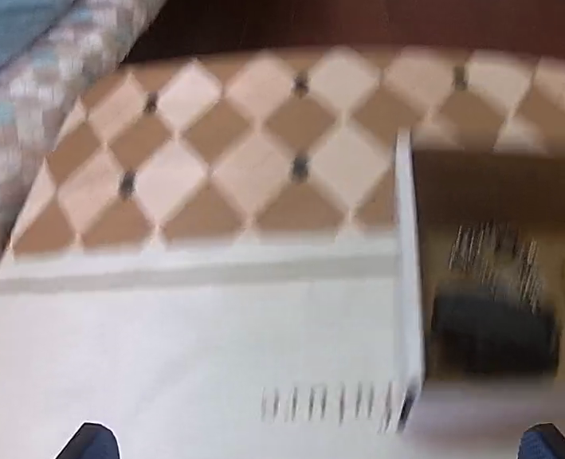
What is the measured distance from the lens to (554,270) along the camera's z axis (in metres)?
0.25

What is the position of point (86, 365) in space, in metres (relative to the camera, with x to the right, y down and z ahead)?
(-0.115, 0.076, 0.261)

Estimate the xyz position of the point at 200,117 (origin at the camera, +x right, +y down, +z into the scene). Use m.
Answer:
(-0.062, -0.085, 0.361)

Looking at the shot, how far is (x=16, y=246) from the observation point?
0.32 metres

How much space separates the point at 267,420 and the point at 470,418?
9.9 cm

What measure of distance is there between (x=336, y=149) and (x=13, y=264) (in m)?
0.24

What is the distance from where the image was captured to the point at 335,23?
1.19 m

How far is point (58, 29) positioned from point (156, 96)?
206 mm

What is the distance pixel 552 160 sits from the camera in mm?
217

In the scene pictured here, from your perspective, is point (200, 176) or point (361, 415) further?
point (200, 176)

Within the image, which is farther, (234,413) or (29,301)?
(29,301)

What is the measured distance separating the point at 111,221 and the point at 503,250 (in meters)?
0.25

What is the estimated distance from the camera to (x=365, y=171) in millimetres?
308

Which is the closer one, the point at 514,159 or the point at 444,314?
the point at 444,314

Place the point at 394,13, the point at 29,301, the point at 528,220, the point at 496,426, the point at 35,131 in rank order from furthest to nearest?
1. the point at 394,13
2. the point at 35,131
3. the point at 29,301
4. the point at 528,220
5. the point at 496,426

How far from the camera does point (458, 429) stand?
0.21 m

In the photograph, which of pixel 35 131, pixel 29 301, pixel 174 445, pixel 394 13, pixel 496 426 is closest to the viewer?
pixel 496 426

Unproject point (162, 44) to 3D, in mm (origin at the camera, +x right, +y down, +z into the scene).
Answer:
(-329, -512, 1248)

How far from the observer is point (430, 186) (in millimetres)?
245

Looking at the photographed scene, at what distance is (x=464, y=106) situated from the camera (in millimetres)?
330

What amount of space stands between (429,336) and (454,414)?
49 millimetres

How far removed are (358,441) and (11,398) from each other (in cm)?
20.8

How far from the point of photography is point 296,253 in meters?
0.28
